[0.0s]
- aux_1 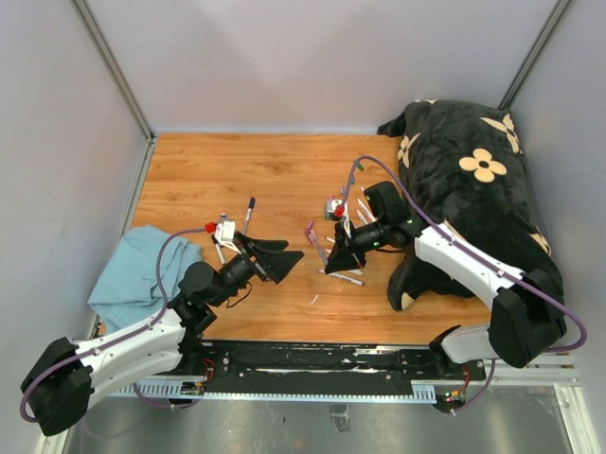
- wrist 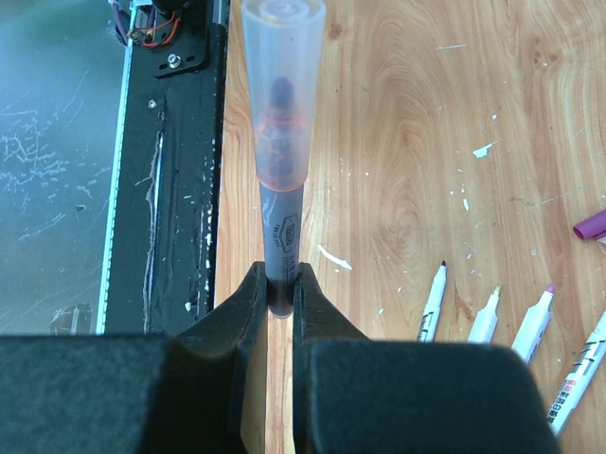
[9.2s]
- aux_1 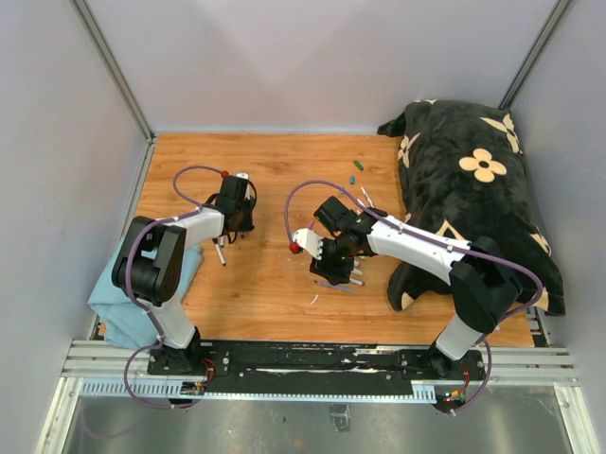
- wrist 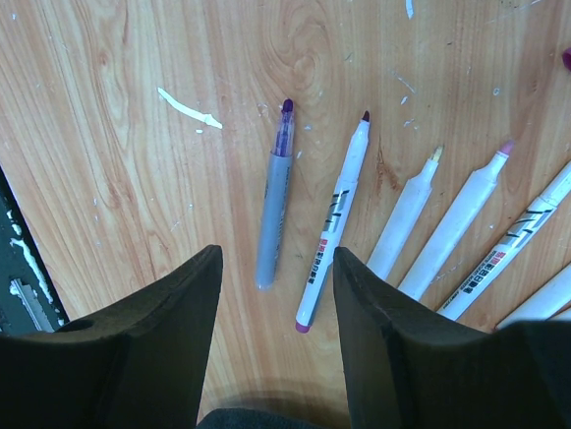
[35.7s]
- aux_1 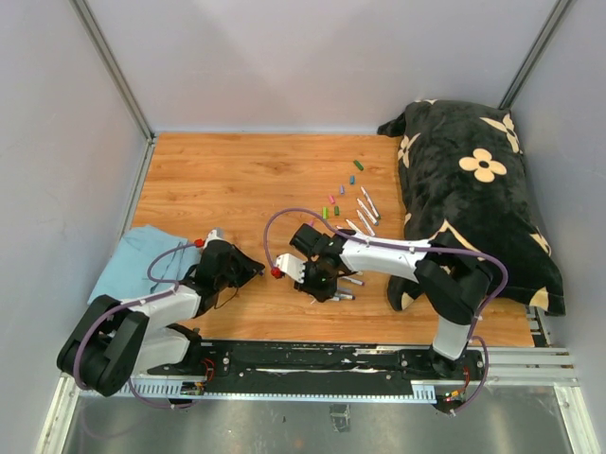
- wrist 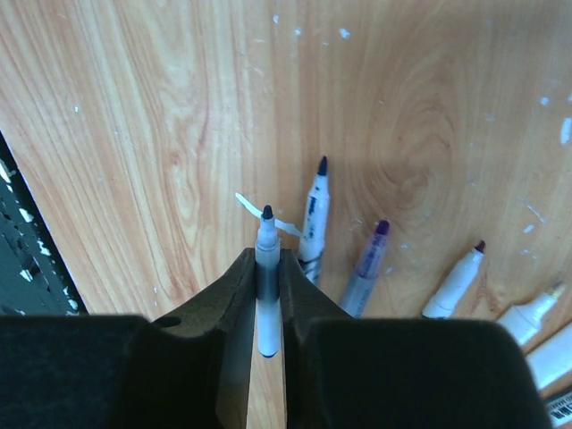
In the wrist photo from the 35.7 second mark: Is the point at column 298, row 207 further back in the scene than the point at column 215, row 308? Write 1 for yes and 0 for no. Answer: 1
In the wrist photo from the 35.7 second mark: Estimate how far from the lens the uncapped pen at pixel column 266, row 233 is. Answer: 12.7 cm
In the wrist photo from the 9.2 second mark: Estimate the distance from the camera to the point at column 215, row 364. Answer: 26.1 cm
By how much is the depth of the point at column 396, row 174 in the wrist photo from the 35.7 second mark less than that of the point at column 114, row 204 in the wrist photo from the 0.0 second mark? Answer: 26.1 cm
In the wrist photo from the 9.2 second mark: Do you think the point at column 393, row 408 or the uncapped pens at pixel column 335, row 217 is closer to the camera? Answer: the point at column 393, row 408
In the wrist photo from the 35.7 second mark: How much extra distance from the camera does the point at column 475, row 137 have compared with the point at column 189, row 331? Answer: 5.1 cm
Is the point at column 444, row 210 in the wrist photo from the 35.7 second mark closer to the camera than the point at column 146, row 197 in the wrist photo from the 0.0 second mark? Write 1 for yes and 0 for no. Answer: 1
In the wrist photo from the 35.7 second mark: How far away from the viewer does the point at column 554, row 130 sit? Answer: 11.2 cm
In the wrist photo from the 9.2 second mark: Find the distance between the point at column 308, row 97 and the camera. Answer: 17.4 cm
